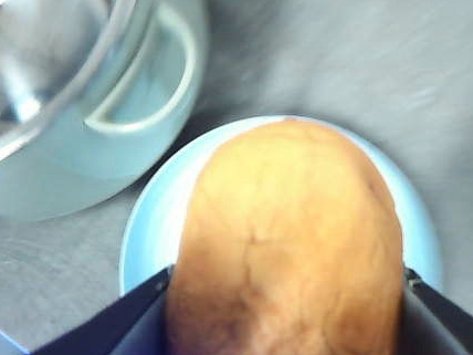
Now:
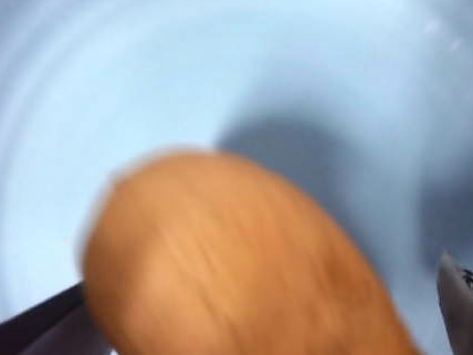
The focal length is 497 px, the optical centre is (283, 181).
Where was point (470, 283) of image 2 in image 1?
on the gripper
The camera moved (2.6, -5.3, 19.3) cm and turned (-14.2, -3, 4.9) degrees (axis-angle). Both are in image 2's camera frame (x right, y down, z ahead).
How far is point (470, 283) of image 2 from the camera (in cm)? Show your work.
Match in image 1: it moves with the camera, so can't triangulate
Depth by eye ≈ 11.1 cm
